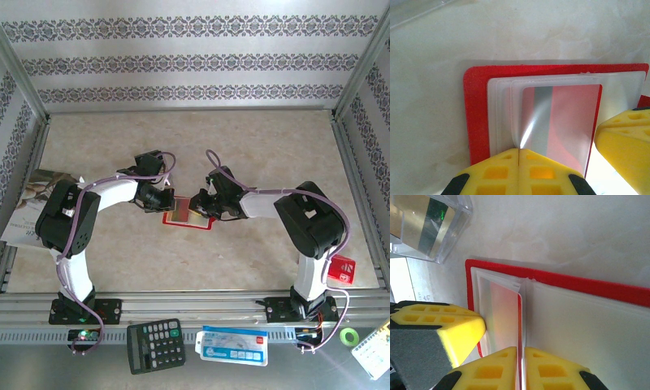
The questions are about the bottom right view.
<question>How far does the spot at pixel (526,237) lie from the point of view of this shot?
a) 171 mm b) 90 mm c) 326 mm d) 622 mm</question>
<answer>b</answer>
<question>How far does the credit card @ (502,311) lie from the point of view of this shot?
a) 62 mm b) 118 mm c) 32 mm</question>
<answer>b</answer>
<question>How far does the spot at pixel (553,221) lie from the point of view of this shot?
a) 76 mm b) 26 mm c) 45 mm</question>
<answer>a</answer>
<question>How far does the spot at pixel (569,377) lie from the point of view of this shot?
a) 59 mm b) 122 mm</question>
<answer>a</answer>
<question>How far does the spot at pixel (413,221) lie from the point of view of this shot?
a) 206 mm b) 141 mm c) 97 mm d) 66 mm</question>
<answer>b</answer>
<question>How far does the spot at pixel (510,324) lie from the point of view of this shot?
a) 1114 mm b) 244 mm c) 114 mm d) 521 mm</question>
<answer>c</answer>
